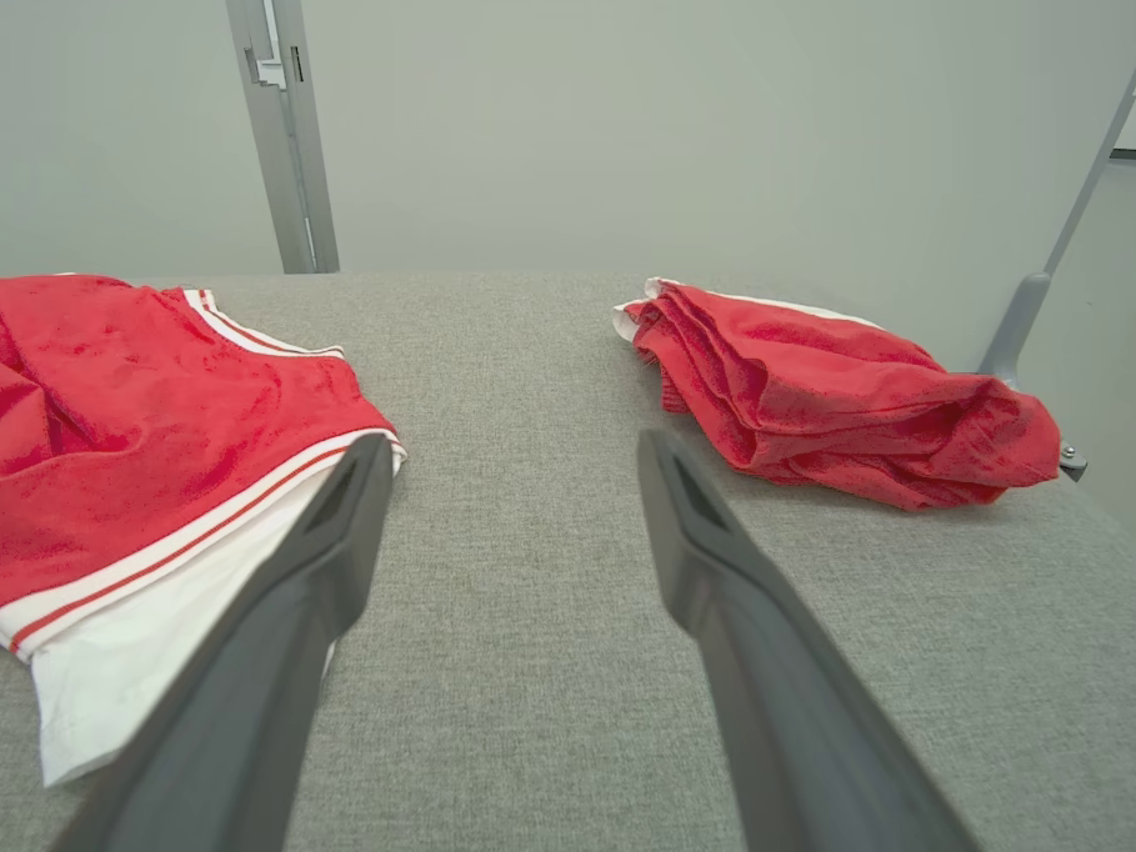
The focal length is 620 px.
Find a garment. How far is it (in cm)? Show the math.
Location: (827, 406)
Endpoints: (660, 367), (1057, 449)
Apparent span = √((1057 - 660)² + (449 - 367)²) = 405 px
Physical span ≈ 16.1 cm
Distance = focal length × physical span / apparent span = 620 × 16.1 / 405 = 24.6 cm
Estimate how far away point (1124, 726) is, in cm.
18.9
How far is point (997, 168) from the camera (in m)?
0.743
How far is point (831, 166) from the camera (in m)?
0.746
